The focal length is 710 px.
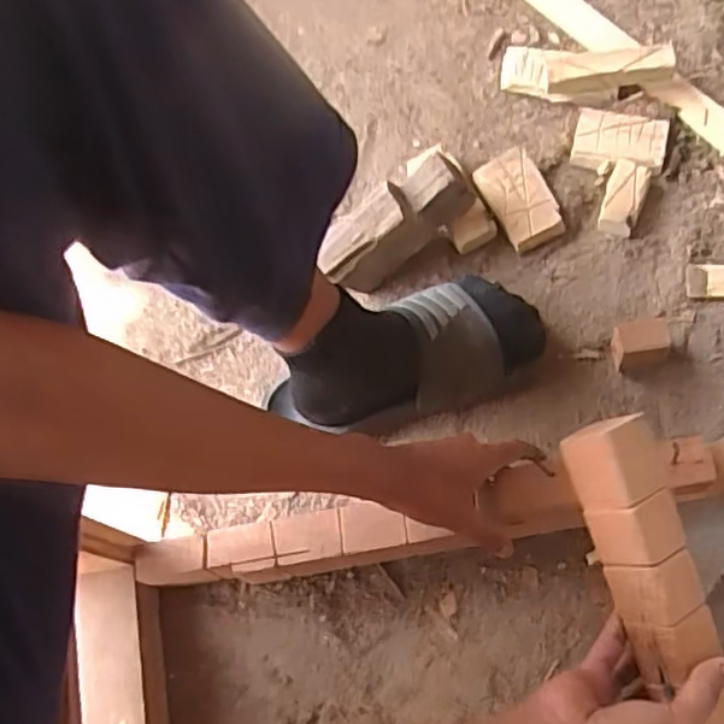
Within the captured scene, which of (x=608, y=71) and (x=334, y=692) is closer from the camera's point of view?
(x=334, y=692)

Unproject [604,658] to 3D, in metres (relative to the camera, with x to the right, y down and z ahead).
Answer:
(0.129, 0.159, 0.343)

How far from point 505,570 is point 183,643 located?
0.288 meters

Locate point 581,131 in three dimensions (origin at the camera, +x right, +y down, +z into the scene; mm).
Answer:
(231, -227, 770)

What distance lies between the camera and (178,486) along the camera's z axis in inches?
16.32

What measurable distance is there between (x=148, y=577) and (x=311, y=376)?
0.718 ft

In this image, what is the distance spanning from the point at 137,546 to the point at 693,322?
548 mm

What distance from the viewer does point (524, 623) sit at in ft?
1.962

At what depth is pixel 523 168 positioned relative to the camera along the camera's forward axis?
2.477ft

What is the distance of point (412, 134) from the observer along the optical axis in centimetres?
81.7

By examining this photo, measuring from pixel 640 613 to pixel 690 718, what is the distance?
63 mm

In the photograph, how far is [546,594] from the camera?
600 millimetres

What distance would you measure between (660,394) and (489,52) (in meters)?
0.422

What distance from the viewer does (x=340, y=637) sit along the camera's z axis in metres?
0.618

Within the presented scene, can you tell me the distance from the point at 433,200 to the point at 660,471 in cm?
31.5

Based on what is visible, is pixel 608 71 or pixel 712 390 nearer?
pixel 712 390

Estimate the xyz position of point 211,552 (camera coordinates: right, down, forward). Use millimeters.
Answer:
(-122, 163, 606)

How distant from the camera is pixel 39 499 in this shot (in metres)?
0.414

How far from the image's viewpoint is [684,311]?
681 mm

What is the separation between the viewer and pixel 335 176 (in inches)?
21.13
